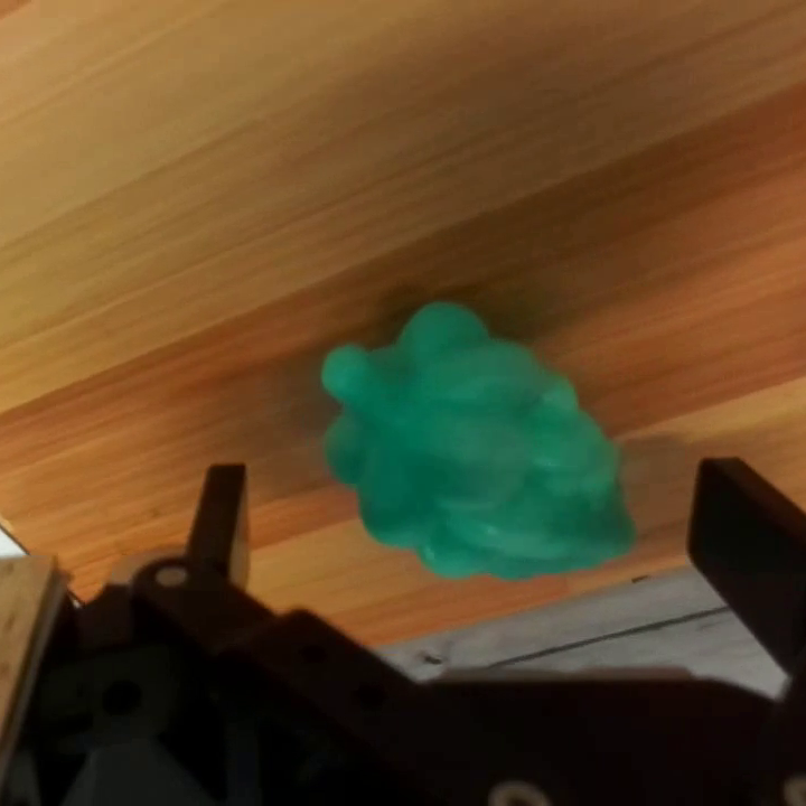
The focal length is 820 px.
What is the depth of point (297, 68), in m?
0.123
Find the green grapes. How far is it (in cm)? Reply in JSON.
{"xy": [478, 448], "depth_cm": 12.4}
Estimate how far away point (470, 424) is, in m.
0.124
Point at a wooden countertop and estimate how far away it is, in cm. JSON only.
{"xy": [148, 190], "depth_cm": 13.6}
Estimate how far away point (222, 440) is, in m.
0.171
